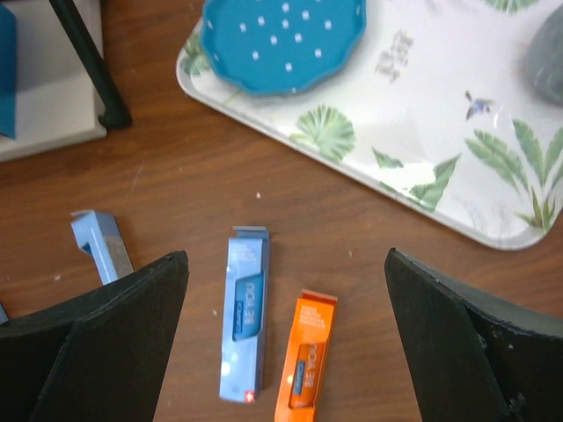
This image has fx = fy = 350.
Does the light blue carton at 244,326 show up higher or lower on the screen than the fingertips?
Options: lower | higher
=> lower
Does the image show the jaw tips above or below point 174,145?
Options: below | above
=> below
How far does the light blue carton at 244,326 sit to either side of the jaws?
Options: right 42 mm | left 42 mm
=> left 42 mm
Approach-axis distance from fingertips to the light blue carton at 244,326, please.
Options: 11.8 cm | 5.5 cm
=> 5.5 cm
